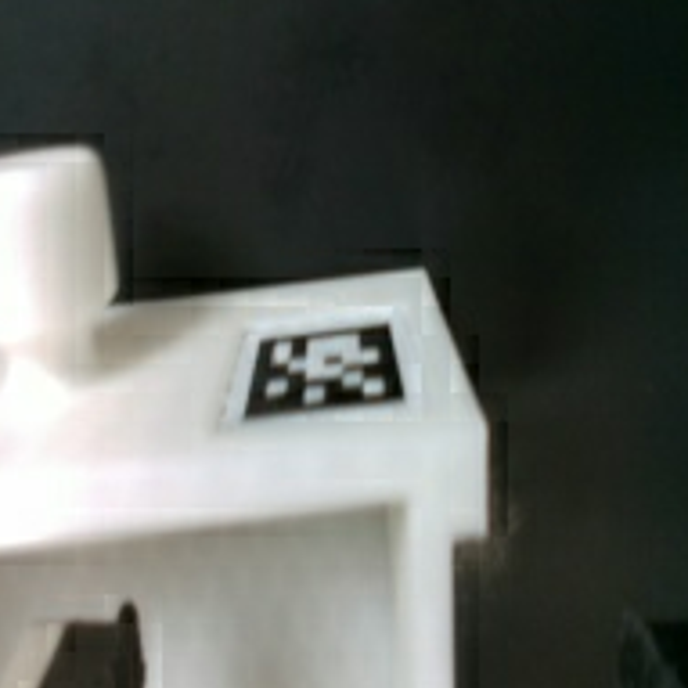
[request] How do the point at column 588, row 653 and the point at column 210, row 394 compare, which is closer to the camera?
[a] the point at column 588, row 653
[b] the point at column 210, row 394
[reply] b
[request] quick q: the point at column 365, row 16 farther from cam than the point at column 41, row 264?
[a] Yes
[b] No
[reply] a
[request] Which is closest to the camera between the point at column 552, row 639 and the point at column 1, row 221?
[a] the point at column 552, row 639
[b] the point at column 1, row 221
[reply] b
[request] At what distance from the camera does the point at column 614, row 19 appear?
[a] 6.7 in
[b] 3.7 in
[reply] b
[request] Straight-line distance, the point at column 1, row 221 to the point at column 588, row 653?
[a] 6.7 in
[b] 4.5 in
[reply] b
